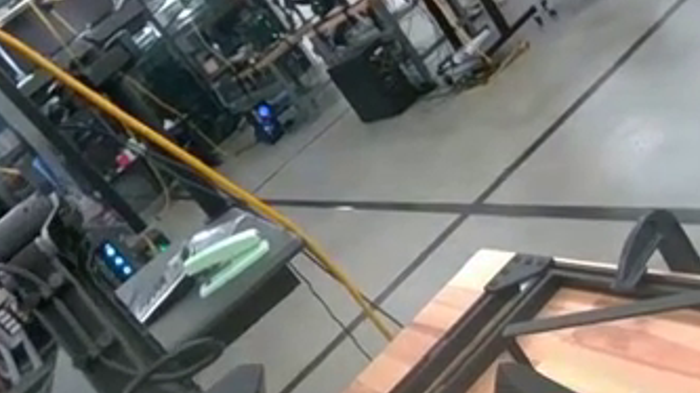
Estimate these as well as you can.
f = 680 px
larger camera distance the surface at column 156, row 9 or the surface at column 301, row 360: the surface at column 156, row 9
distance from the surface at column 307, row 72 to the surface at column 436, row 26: 1.24 m
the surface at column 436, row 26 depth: 5.12 m
